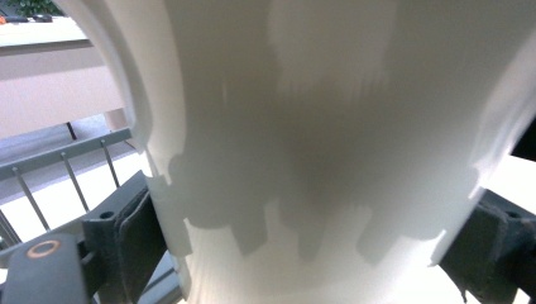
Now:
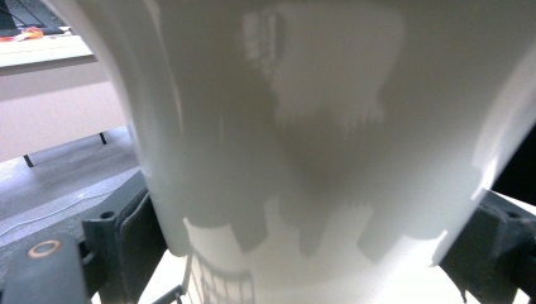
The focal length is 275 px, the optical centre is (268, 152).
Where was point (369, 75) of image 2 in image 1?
out of view
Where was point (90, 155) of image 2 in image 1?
[59, 150]
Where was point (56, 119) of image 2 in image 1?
[20, 107]
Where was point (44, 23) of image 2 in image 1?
[5, 13]
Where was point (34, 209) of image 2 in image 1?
out of view
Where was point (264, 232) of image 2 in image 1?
moved
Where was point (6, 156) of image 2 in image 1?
out of view
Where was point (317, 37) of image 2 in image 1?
out of view
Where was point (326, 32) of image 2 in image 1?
out of view
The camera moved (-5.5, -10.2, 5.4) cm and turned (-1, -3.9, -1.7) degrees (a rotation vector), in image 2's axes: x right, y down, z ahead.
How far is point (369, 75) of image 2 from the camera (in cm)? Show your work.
In image 1: out of view, so can't triangulate
Estimated depth: about 4.2 cm
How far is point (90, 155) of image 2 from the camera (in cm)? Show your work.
In image 1: (59, 150)
Lens distortion: small
Without the rotation = (59, 150) rotated by (1, 3.9, 1.7) degrees = (87, 140)
Parallax in y = 140 - 155 = -15 px
Pixels from centre = 140 - 152 = -12 px
Depth = (focal length * move down - pixels from centre * move ahead) / parallax = (275 * (-10.2) - (-12) * 5.4) / (-15) = (-2805 - (-64.8)) / (-15) = -2740.2 / (-15) = 182.7 cm
